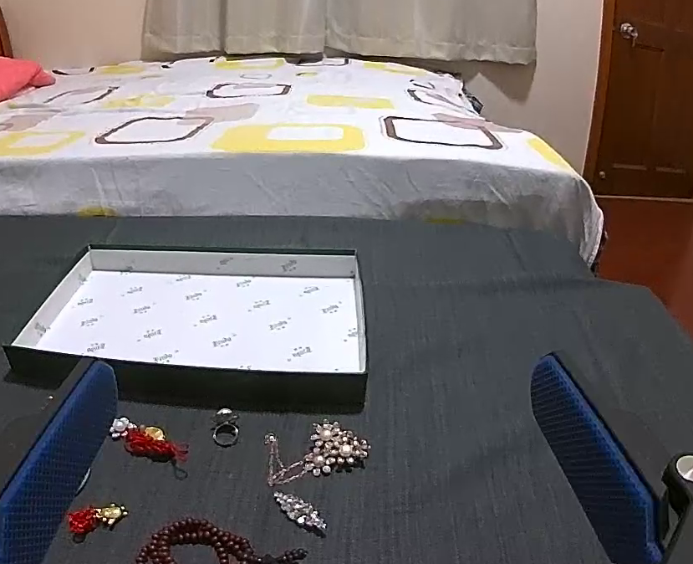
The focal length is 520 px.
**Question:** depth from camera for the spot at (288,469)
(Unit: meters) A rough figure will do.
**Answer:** around 0.35 m

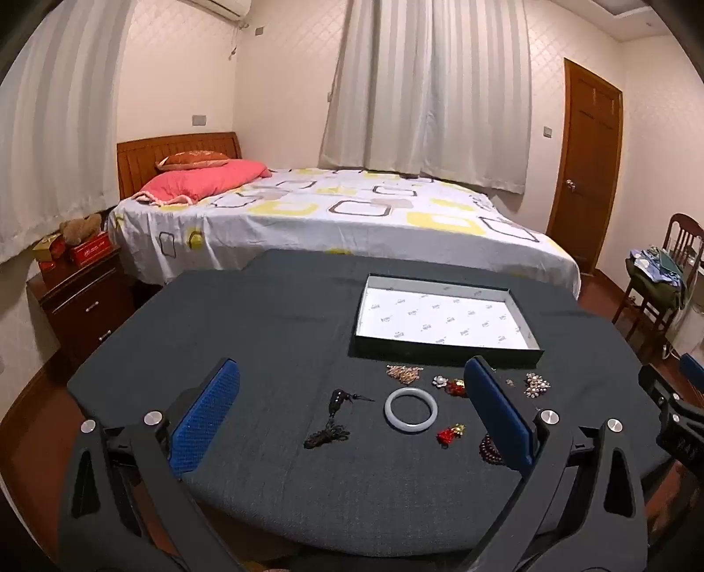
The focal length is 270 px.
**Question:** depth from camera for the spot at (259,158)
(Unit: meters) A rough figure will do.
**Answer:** around 2.13 m

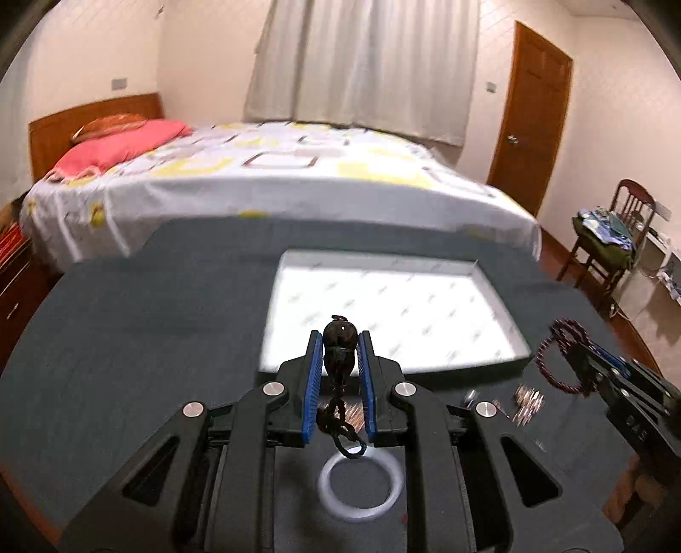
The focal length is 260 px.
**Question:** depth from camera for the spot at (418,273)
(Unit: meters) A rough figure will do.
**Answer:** around 0.42 m

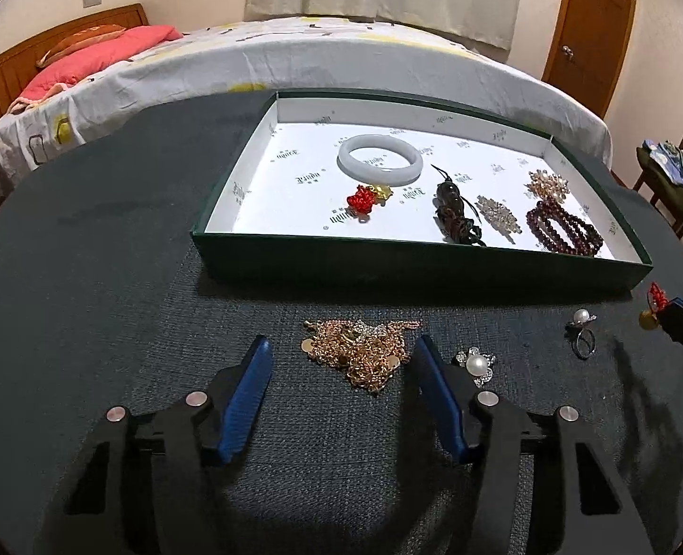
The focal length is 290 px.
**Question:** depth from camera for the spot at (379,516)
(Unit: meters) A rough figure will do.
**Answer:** around 0.08 m

